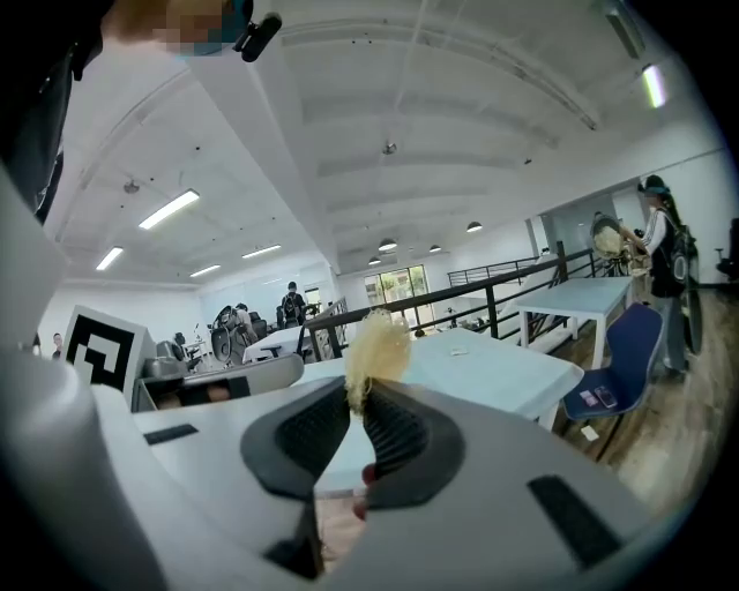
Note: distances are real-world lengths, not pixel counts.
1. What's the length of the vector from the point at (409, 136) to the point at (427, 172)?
143 cm.
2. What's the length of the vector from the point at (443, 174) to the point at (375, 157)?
206 cm.
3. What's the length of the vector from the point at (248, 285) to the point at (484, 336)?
605 cm.
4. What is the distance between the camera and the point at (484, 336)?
84 cm.
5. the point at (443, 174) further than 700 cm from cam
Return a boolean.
False
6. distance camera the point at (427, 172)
359 cm.
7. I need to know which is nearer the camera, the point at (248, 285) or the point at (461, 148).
The point at (461, 148).
